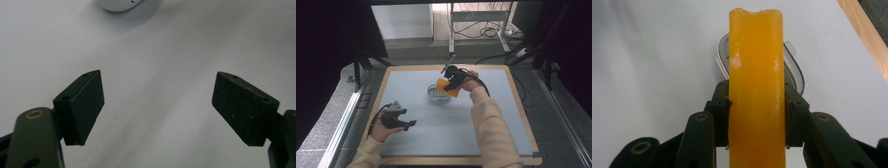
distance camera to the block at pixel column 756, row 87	0.083 m
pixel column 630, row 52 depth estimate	0.242 m
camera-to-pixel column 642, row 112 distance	0.224 m
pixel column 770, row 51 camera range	0.084 m
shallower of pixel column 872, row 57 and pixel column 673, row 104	pixel column 673, row 104
